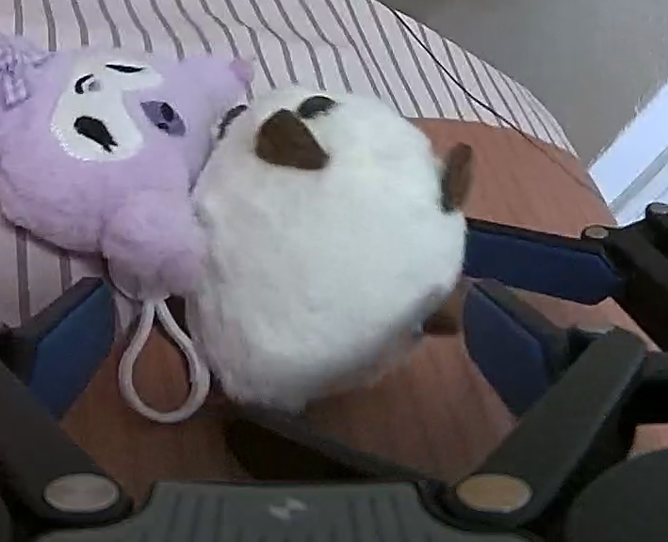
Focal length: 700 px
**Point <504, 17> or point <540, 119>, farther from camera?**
Point <504, 17>.

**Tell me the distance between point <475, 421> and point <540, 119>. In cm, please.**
19.8 centimeters.

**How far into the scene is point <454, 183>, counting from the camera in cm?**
17.3 centimeters.

